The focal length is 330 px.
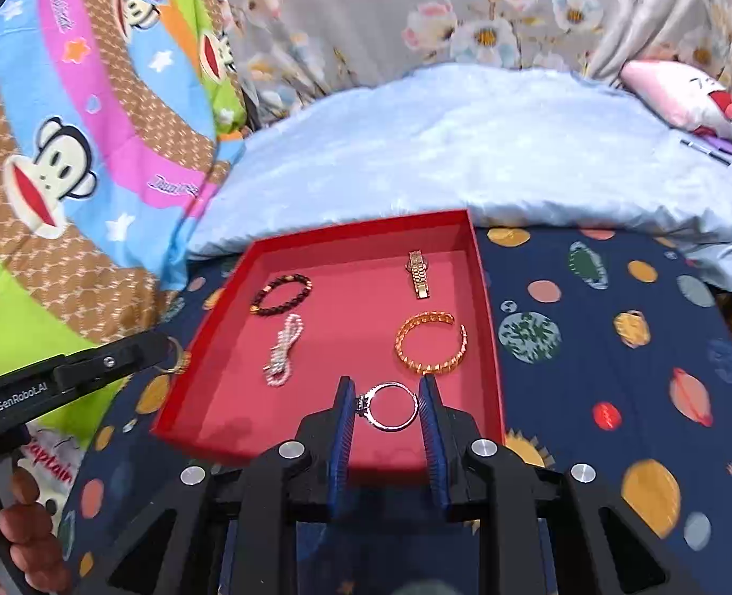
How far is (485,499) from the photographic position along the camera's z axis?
0.063m

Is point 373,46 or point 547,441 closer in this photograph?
point 547,441

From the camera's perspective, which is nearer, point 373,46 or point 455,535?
point 455,535

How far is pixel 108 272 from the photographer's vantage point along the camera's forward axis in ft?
1.278

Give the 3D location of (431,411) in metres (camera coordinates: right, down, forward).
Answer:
(0.021, 0.036, 0.099)

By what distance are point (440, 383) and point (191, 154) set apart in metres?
0.659

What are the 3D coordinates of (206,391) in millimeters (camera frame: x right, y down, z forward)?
(-145, 83, 264)

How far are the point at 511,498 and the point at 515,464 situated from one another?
1.3cm

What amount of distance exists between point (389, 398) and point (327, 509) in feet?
0.525

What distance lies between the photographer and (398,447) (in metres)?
0.200

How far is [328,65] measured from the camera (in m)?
0.897

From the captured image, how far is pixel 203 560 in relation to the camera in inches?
1.85

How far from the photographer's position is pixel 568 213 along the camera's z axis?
0.307 meters

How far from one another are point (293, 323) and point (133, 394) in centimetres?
22.6

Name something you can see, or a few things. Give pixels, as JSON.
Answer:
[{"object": "monkey-print blanket", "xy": [67, 135]}, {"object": "gold watch band", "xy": [418, 273]}, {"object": "pearl strand", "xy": [279, 357]}, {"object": "red tray", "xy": [479, 289]}, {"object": "orange-gold open bangle", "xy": [430, 346]}, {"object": "dark bead bracelet", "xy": [282, 295]}]

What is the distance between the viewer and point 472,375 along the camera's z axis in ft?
0.737

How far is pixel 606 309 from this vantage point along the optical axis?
230 millimetres

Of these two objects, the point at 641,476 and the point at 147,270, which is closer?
the point at 641,476
